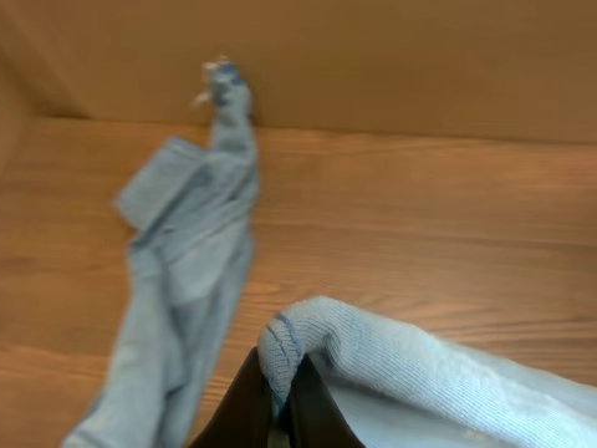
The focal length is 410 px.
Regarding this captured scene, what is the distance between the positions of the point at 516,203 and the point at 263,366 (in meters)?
0.574

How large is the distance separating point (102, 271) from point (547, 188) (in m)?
0.627

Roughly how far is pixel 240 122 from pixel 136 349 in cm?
29.8

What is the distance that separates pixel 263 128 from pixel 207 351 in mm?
345

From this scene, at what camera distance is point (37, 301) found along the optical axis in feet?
1.743

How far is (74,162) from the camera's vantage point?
2.061 ft

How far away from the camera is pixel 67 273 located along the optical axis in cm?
54.7

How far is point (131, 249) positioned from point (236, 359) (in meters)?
0.194

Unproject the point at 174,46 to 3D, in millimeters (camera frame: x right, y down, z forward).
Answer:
(-159, -226, 508)

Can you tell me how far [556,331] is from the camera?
0.489m

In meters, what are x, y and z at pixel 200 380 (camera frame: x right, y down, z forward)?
(-0.115, 0.183, 0.467)

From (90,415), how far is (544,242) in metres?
0.581

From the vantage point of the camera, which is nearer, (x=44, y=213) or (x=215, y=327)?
(x=215, y=327)

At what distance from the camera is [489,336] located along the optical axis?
49.0 centimetres

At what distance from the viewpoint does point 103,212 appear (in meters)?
0.587

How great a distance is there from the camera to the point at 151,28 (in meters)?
0.486

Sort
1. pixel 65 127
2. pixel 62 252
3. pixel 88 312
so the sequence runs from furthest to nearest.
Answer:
pixel 65 127 > pixel 62 252 > pixel 88 312

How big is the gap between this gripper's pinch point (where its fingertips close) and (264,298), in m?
0.432

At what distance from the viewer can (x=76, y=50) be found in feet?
1.733

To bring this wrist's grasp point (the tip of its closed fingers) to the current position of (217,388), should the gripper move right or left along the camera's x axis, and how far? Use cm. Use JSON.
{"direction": "left", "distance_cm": 9.2}

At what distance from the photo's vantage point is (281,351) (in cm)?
8.6

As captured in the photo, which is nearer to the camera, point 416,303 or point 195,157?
point 416,303

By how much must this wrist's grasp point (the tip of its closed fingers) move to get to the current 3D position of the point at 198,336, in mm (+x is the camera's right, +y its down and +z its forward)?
(-115, 100, 382)

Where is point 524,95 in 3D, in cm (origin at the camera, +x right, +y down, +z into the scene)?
(28.9, -16.5, 52.8)

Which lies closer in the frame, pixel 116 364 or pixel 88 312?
pixel 116 364

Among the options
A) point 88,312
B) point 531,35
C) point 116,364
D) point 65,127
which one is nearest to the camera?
point 116,364

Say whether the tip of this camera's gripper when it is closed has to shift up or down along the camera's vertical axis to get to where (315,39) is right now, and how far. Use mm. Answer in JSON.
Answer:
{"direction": "up", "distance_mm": 253}
